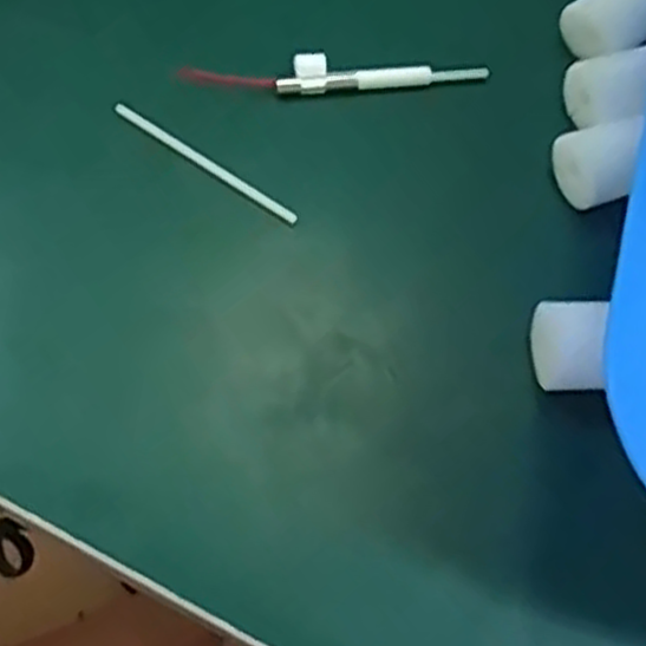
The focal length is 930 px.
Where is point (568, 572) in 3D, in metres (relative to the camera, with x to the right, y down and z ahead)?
(0.057, 0.058, 0.220)

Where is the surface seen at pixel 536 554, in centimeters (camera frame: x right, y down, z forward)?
(5.1, 5.6, 22.7)

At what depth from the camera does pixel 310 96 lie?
261 millimetres

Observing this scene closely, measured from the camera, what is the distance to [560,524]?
0.222 meters

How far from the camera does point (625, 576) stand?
21.2 centimetres

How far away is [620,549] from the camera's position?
0.700ft

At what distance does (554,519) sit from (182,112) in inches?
5.83

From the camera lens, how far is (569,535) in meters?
0.221

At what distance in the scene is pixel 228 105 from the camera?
0.856 ft

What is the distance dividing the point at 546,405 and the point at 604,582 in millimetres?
42

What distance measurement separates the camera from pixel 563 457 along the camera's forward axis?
223 mm

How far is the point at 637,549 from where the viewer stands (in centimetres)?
21.2

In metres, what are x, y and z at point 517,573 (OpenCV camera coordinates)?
(0.048, 0.061, 0.232)

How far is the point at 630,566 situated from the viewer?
0.212 metres
